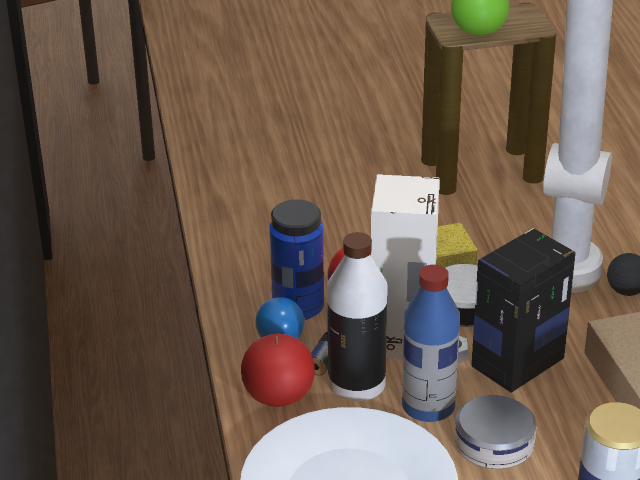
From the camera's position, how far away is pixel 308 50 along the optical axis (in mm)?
2327

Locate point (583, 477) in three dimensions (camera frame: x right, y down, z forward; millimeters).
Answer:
(259, 233, 1485)

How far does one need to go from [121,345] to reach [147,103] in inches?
25.99

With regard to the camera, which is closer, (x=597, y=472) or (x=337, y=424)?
(x=597, y=472)

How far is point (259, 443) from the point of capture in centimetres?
158.7

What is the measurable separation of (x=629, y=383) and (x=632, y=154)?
54.0 centimetres

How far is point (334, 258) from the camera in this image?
1.784m

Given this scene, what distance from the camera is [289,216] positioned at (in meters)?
1.719

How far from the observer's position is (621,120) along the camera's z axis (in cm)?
214.8

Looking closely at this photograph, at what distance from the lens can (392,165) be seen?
2059 millimetres

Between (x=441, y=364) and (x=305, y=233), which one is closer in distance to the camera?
(x=441, y=364)

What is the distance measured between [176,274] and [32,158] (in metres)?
0.364

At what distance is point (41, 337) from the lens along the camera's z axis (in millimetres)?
2574

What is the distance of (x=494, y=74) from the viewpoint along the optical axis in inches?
88.97

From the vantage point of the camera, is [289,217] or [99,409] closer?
[289,217]

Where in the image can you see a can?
(495, 432)

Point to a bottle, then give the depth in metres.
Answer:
(357,323), 1.605 metres

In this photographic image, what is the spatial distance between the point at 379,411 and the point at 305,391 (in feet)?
0.275

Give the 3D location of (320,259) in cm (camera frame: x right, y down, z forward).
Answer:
(0.1, 2.3, 174.7)
